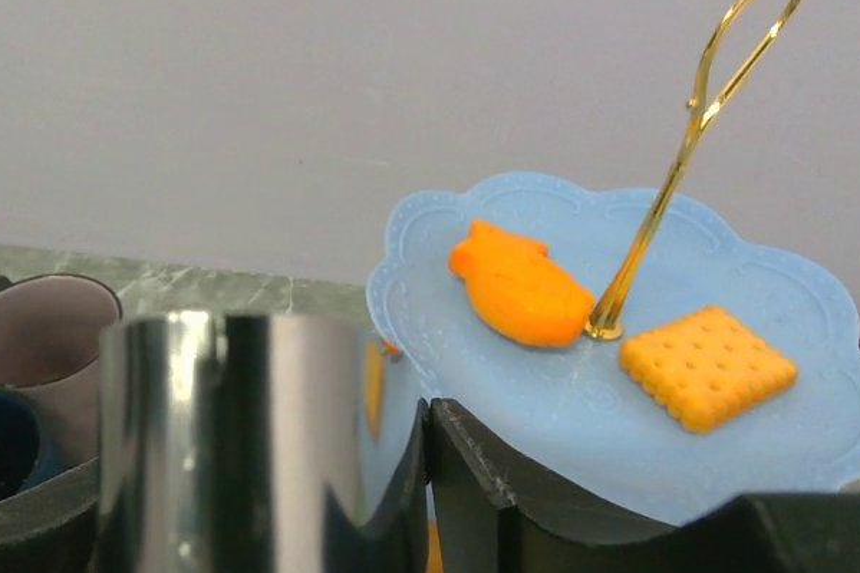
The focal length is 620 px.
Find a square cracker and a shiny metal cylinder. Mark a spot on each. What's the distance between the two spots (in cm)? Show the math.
Square cracker: at (708, 368), depth ≈ 17.6 cm
Shiny metal cylinder: at (227, 494), depth ≈ 7.7 cm
Difference in the image plane ≈ 11.7 cm
Depth difference = 17.6 - 7.7 = 9.9 cm
Total distance = √(difference in the image plane² + depth difference²) = √(11.7² + 9.9²) = 15.3 cm
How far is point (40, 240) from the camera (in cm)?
53.0
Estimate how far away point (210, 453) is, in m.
0.077
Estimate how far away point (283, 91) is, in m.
0.423
